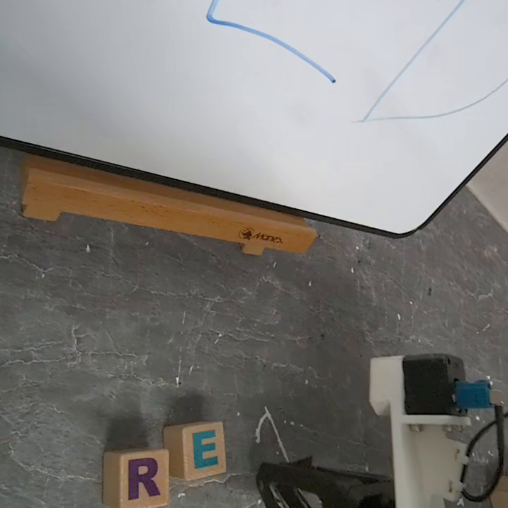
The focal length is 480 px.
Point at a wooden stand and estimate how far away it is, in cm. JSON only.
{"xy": [168, 206], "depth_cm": 27.9}
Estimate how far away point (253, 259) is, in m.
0.38
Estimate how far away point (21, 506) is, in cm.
25.6
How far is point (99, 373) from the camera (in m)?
0.29
